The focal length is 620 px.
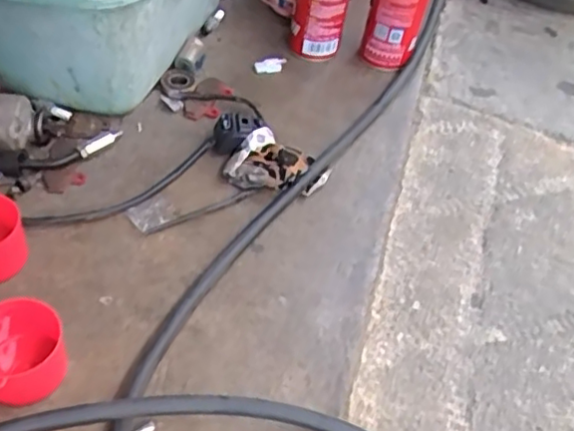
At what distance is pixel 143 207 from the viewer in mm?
601

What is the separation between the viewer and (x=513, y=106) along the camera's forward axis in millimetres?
827

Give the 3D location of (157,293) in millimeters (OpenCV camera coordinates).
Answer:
(-116, 70, 548)

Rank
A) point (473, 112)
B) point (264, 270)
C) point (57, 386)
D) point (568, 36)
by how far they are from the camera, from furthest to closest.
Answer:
point (568, 36)
point (473, 112)
point (264, 270)
point (57, 386)

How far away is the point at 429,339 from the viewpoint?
1.850 feet

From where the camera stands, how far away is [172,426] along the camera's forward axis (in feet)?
1.507

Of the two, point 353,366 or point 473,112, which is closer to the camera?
point 353,366

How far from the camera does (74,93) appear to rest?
659 mm

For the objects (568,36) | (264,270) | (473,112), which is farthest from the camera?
(568,36)

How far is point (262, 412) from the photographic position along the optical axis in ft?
1.487

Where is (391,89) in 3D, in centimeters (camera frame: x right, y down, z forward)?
(12.9, -15.7, 79.6)

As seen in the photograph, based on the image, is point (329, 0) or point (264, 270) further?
point (329, 0)

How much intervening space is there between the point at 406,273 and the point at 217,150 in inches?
9.27

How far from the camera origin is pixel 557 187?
74.5 centimetres

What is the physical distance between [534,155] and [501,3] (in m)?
0.355

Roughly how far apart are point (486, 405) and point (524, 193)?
0.285 meters

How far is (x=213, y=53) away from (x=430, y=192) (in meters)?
0.329

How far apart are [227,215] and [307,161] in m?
0.108

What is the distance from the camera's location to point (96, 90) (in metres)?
0.656

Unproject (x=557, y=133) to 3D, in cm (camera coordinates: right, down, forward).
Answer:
(33.9, -10.3, 81.1)

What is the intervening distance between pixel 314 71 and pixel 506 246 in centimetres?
32.9

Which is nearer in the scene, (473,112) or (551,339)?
(551,339)

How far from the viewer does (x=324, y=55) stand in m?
0.826
